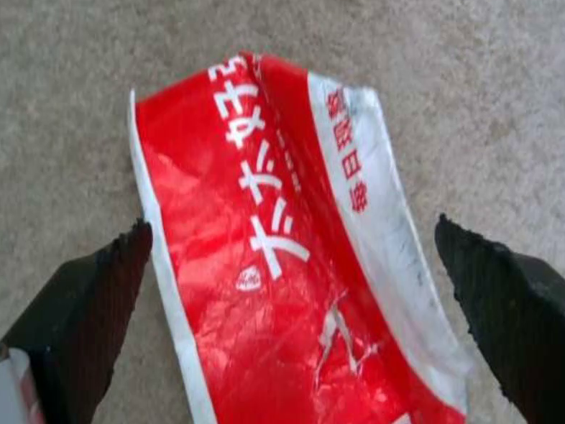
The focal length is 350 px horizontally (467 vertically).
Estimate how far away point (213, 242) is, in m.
0.133
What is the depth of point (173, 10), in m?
0.177
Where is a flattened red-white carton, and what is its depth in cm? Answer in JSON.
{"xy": [282, 264], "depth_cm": 13.3}
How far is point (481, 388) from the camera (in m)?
0.156
